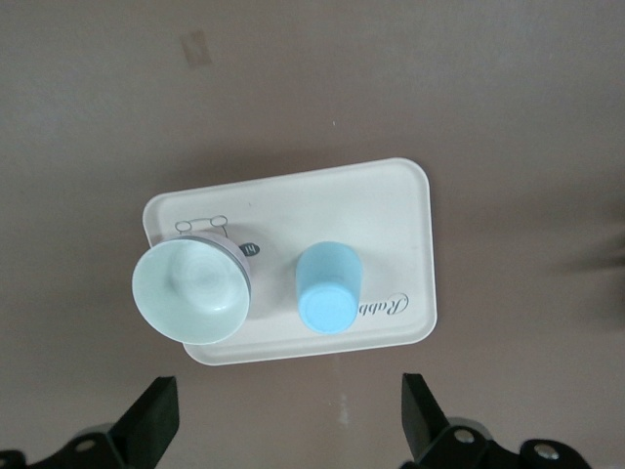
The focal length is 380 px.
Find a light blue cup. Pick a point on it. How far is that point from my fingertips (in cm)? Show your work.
Where the fingertips would meet: pixel (291, 381), depth ≈ 16.4 cm
Light blue cup: pixel (328, 273), depth ≈ 35.9 cm
Forward = object depth − fingertip depth = 35.9 − 16.4 = 19.5 cm
Right of the fingertips ≈ 2.3 cm
Down from the fingertips ≈ -3.0 cm
Straight-line distance = √(forward² + right² + down²) = √(19.5² + 2.3² + (-3.0)²) = 19.9 cm
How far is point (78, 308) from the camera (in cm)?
45.8
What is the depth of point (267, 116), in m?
0.373
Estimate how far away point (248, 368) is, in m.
0.480
